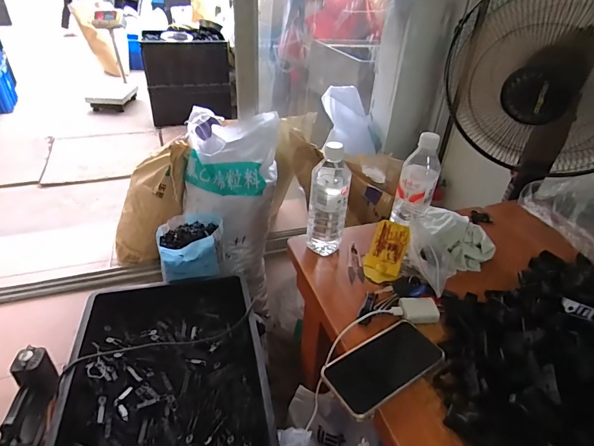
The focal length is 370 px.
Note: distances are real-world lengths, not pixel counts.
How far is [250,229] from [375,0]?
6.711 ft

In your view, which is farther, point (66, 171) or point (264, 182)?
point (66, 171)

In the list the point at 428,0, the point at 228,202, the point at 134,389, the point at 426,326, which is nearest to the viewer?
the point at 426,326

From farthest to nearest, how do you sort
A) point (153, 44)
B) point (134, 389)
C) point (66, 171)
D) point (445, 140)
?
1. point (153, 44)
2. point (66, 171)
3. point (445, 140)
4. point (134, 389)

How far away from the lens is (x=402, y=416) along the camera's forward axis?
1.525 feet

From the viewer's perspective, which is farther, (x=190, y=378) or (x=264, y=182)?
(x=264, y=182)

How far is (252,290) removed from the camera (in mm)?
1319

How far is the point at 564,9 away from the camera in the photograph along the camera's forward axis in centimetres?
73.6

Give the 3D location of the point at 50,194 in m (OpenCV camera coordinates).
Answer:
(-1.363, -0.155, 2.035)

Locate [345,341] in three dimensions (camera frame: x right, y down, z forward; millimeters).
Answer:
(71, 174, 540)

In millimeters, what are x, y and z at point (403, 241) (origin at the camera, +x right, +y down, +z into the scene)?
(185, 32, 638)

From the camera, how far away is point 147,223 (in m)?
1.387

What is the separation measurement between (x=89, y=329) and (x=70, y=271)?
66.7 centimetres

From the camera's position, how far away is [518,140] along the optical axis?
92.6cm

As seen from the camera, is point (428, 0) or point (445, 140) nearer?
point (428, 0)

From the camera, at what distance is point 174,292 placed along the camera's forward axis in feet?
3.511

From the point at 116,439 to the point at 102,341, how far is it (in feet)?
0.859

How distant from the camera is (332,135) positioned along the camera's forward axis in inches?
68.88

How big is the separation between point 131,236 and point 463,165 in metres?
1.431

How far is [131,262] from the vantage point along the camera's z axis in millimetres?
1506

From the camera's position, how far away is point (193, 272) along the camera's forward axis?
104.0 centimetres

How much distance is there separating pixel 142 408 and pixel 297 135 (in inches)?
35.72

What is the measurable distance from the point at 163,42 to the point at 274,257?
73.57 inches
